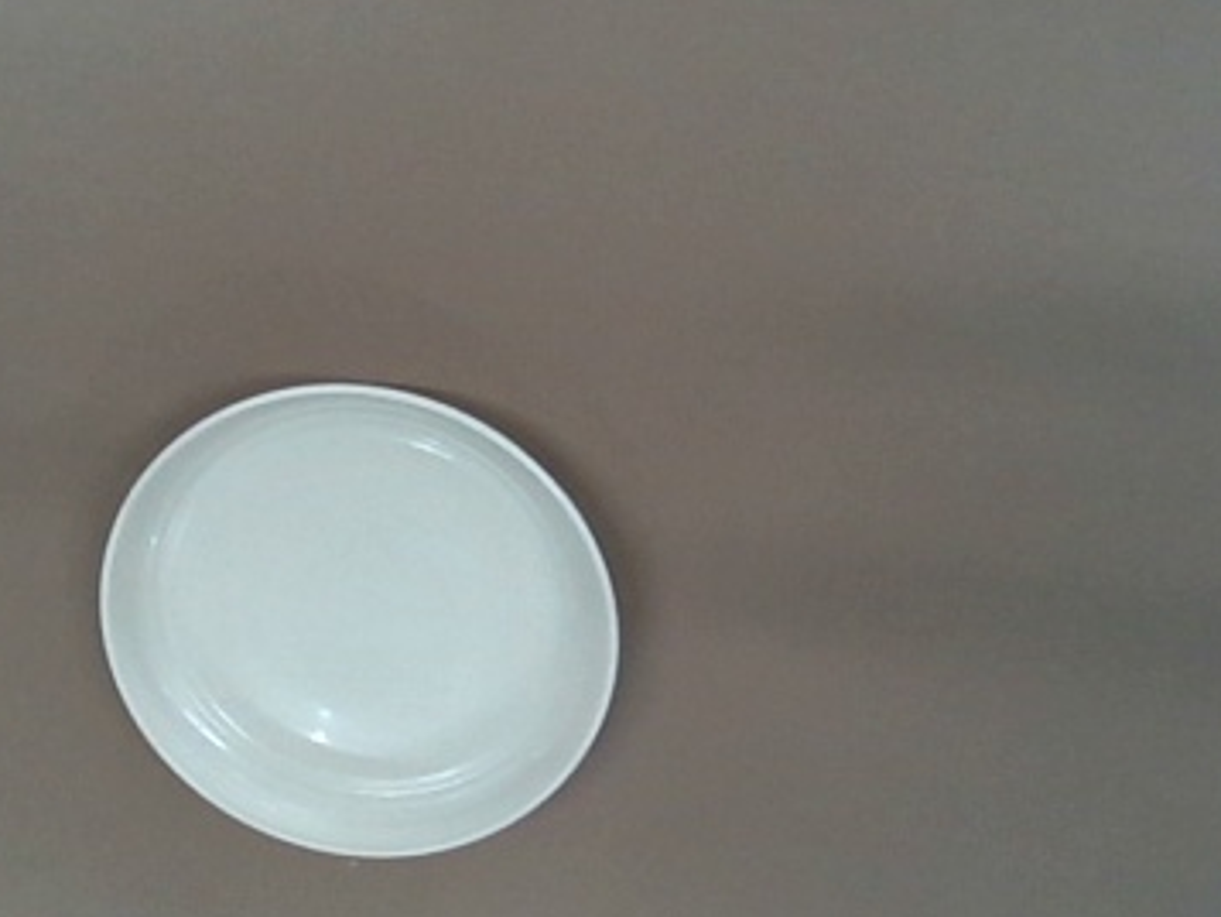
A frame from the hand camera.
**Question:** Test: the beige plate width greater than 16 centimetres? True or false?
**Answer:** True.

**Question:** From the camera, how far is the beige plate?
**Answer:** 52.0 centimetres.

